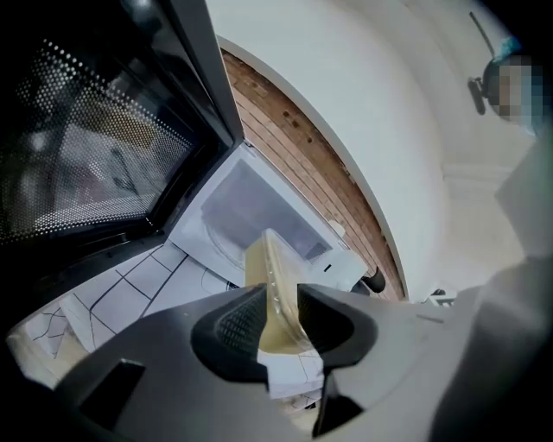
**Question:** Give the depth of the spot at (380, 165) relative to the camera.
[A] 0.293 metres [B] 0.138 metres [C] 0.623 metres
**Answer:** [C]

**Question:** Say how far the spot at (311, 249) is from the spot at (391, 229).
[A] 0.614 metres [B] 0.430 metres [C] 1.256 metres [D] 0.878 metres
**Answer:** [D]

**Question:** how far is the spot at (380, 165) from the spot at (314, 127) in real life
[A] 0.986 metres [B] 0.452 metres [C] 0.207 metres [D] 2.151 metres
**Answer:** [B]

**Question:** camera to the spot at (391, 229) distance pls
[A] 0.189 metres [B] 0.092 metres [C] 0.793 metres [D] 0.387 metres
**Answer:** [C]

